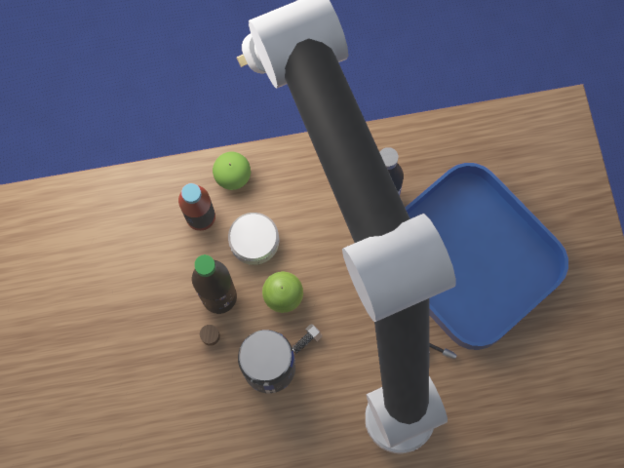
The can at <253, 238> has a depth from the camera of 1.8 m.
A straight line from the bottle at <214, 285> to the bolt at <307, 338> would be 0.2 m long.
The can at <253, 238> and pixel <446, 348> are 0.4 m apart.
The bottle at <214, 285> has a depth from the camera of 1.6 m.
The distance from the camera to the jar at <267, 361> comes out to 1.6 m.
